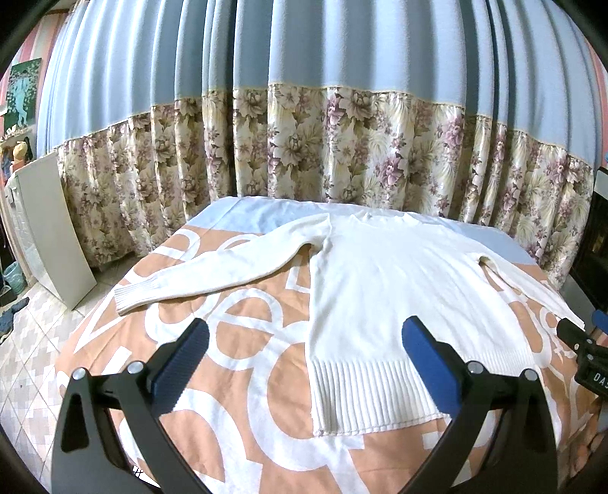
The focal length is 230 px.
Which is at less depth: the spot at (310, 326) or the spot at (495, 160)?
The spot at (310, 326)

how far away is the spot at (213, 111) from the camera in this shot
728 millimetres

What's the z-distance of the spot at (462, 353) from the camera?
243 millimetres

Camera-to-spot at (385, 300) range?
347 millimetres

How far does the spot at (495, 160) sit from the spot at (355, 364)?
905 millimetres

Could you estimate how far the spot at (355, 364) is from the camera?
248 millimetres

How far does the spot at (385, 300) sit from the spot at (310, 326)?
134 millimetres

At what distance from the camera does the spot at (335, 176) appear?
848 millimetres

